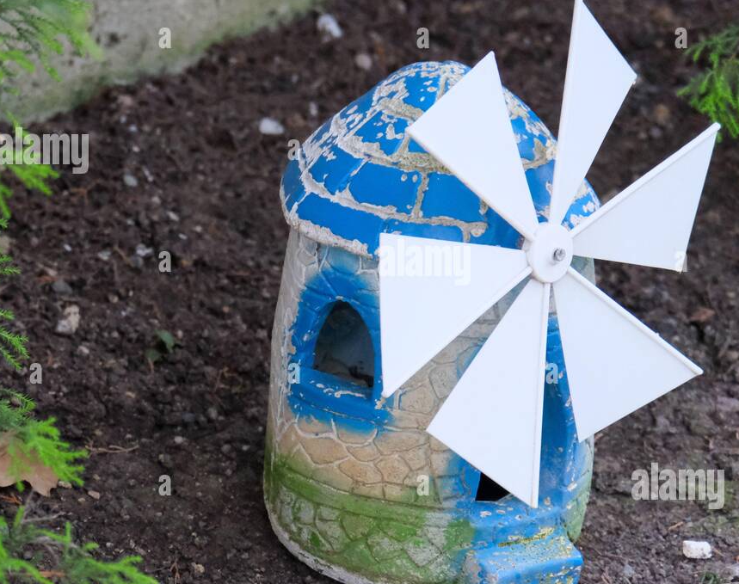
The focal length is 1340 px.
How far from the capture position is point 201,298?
526cm

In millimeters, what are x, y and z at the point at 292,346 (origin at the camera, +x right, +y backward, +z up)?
(-227, -3984, -161)

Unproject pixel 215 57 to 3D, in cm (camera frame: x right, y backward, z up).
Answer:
(-72, -632, 110)

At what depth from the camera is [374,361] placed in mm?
4056

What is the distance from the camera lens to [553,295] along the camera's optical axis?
367cm

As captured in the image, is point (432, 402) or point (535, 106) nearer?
point (432, 402)

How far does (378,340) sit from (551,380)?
52 centimetres

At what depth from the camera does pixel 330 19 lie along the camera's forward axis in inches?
262

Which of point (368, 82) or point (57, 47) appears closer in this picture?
point (57, 47)

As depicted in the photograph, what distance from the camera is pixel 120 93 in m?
5.97

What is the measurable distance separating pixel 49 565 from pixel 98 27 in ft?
8.24

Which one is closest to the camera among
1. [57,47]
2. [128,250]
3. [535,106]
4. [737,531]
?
[57,47]

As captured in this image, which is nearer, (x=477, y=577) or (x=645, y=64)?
(x=477, y=577)

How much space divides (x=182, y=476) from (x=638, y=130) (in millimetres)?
2943

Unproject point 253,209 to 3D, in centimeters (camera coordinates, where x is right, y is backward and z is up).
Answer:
(-49, -570, 35)

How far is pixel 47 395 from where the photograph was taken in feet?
15.5

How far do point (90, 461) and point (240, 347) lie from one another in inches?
31.5

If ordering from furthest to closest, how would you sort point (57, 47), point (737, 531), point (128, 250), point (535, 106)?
point (535, 106) → point (128, 250) → point (737, 531) → point (57, 47)

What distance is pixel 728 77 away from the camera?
5134 millimetres

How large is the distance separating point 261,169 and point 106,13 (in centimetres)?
94

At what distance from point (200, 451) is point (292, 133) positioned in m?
1.88

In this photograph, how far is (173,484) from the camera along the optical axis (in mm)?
4518

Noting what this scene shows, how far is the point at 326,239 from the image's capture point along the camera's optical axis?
12.3 feet
